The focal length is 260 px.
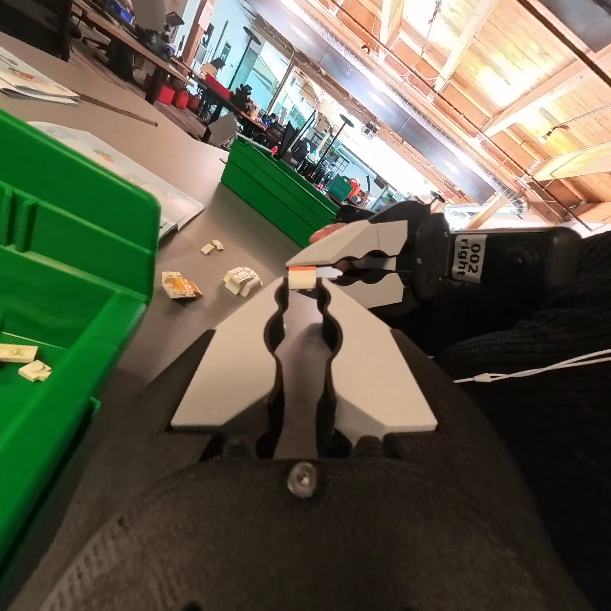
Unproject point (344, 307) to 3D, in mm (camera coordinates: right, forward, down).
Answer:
(16, 107, 1)

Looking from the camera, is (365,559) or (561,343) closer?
(365,559)

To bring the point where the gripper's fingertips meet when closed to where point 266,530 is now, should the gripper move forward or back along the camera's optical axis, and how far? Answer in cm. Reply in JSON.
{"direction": "back", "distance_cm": 10.8}

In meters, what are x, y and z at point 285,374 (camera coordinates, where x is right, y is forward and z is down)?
(-0.019, 0.242, 0.065)

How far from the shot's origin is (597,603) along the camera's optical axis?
4.43 inches

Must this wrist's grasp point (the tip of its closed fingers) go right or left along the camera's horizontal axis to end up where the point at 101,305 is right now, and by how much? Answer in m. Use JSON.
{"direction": "left", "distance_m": 0.107}

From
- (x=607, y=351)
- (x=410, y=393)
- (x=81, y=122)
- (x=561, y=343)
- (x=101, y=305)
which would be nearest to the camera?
(x=410, y=393)

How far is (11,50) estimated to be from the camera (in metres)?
0.397

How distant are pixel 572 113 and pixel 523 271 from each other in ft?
18.194

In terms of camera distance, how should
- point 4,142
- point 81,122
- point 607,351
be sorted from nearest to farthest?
point 4,142, point 607,351, point 81,122

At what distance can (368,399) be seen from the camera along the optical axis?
7.0 cm

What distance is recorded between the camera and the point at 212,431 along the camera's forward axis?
0.063m

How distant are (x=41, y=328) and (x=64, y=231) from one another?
0.058 meters

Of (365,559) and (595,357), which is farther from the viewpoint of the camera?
(595,357)

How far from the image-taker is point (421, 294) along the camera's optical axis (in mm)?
219

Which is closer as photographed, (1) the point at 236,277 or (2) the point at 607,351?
(2) the point at 607,351

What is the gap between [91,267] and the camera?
12.4cm

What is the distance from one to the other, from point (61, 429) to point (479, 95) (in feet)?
21.817

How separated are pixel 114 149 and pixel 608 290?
0.574 m

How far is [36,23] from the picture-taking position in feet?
4.500

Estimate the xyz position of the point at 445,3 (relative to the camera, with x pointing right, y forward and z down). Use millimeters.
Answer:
(1919, 3517, -4145)

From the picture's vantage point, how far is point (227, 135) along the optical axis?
3.867 m

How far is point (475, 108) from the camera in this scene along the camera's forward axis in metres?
4.853

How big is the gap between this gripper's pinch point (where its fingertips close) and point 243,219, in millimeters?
384

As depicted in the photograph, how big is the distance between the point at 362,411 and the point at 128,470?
0.179 ft

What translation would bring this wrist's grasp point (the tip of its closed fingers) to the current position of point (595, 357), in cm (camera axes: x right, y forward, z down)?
(20.2, 2.6, 5.1)

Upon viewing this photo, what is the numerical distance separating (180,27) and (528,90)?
20.331 ft
